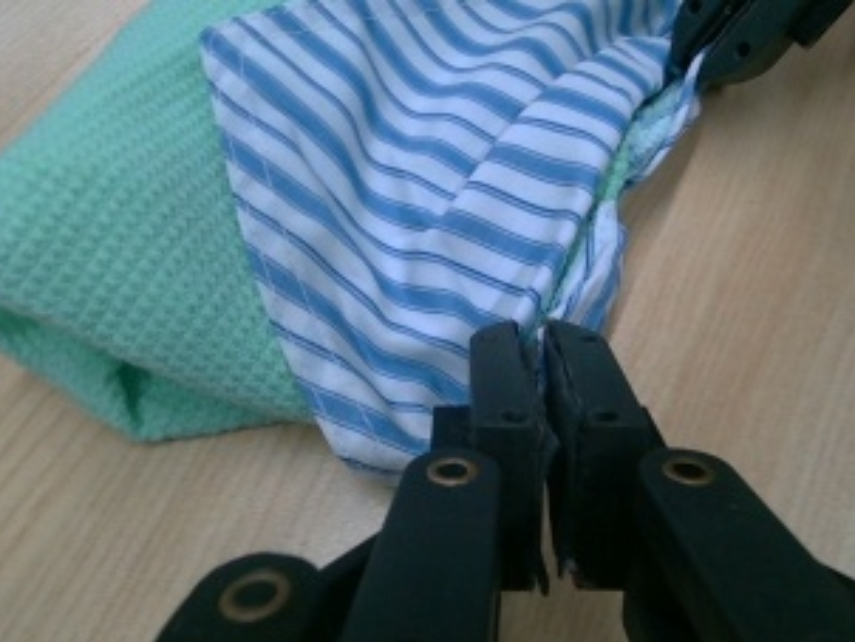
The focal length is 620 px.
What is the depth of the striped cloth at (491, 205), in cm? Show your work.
Actual size ≈ 8.2 cm
Endpoints: (251, 259), (646, 171)
Size in pixels = sqrt((646 - 251)^2 + (259 - 171)^2) = 405 px
Depth = focal length * actual size / size in pixels = 620 * 8.2 / 405 = 12.6 cm
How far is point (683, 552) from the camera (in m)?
0.060
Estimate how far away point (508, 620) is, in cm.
10.5
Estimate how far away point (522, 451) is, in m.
0.078
